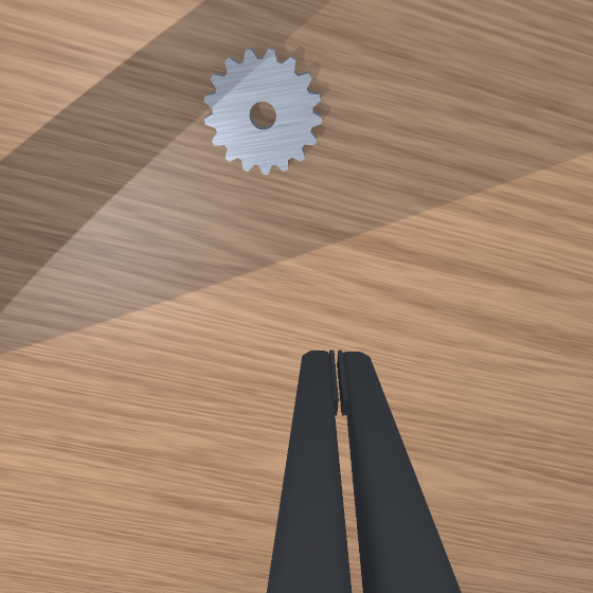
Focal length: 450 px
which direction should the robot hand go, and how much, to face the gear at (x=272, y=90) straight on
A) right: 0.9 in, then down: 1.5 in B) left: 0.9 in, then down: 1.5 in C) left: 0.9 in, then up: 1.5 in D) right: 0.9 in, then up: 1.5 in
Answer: C
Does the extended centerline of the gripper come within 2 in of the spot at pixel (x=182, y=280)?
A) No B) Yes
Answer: A
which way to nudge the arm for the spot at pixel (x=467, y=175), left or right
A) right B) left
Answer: A
